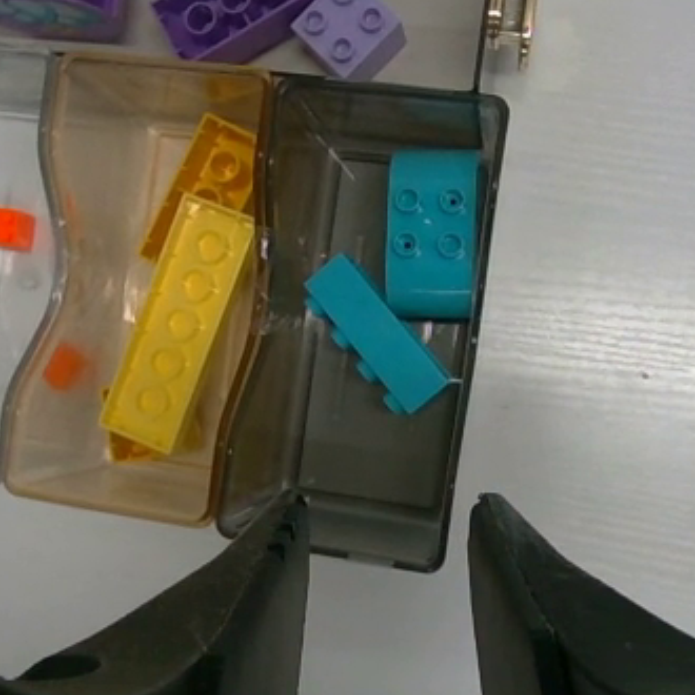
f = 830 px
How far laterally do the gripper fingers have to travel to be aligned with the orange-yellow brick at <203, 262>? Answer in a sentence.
The lateral move that lines the hand up with the orange-yellow brick at <203, 262> is 2.8 inches left.
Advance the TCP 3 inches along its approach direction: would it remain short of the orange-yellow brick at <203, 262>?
yes
